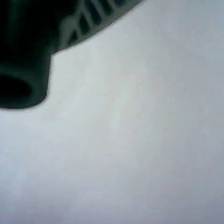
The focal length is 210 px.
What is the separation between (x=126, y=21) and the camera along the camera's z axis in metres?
0.168

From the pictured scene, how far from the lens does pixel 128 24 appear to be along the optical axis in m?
0.169

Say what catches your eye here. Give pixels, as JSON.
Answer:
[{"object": "black sleeve", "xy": [4, 79]}]

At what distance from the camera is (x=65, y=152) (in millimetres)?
220

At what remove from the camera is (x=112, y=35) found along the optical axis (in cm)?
17.3

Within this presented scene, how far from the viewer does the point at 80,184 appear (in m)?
0.235

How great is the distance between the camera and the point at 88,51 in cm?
17.8
